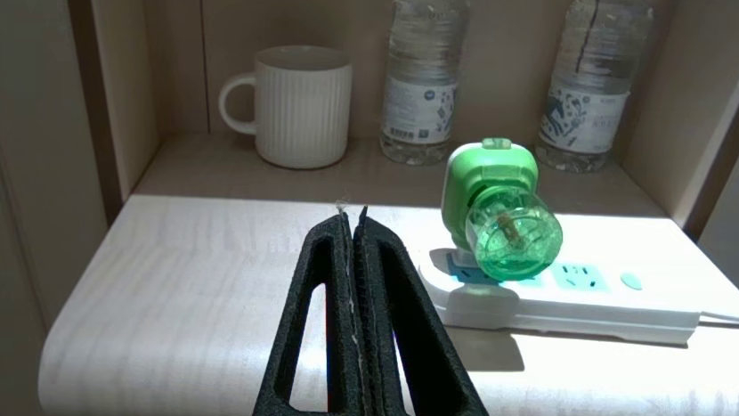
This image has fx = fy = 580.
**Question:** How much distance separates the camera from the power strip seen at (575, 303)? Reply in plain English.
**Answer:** About 35.8 cm from the camera.

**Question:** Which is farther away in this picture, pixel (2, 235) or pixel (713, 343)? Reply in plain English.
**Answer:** Pixel (2, 235).

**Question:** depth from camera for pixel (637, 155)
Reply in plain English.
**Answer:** 57.7 cm or so.

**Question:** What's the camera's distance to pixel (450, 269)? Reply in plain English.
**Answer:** Estimated at 37.1 cm.

